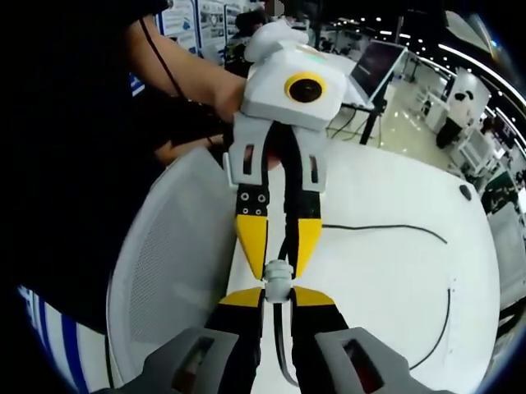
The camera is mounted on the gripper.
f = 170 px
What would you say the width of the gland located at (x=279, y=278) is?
1.9 centimetres
